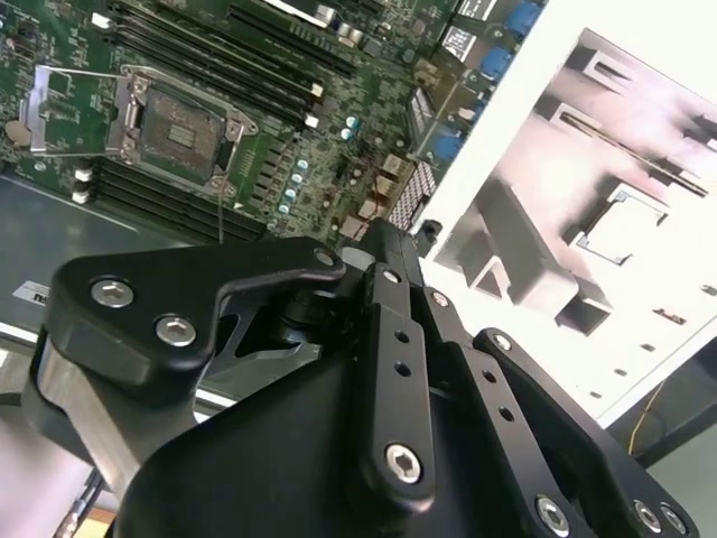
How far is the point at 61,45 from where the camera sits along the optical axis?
1.004 ft

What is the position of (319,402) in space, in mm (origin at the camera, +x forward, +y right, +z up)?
(76, -6, -23)

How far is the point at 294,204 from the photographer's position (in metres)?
0.364

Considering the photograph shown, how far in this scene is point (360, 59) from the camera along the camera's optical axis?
0.305 m

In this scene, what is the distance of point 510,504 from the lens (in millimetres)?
66

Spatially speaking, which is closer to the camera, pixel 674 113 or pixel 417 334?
pixel 417 334

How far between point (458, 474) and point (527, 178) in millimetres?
325

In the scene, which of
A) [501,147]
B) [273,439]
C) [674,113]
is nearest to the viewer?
[273,439]

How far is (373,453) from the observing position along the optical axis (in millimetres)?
62

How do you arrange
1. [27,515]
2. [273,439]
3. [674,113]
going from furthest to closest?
[27,515] → [674,113] → [273,439]

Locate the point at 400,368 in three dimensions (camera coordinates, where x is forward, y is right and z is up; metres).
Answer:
(0.085, 0.008, -0.019)

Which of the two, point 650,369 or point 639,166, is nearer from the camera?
point 639,166

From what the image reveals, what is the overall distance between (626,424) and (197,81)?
75.82 inches

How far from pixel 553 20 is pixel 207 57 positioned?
235mm

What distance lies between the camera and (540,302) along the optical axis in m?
0.252

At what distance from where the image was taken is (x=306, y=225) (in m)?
0.375

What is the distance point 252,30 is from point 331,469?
30.5cm

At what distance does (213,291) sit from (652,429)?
6.915 ft

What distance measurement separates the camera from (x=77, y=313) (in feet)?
0.215

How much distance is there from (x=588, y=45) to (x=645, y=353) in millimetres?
322

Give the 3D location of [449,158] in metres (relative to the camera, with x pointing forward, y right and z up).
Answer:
(0.212, 0.044, 0.052)

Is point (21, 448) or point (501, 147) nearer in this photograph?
point (501, 147)

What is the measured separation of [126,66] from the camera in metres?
0.312
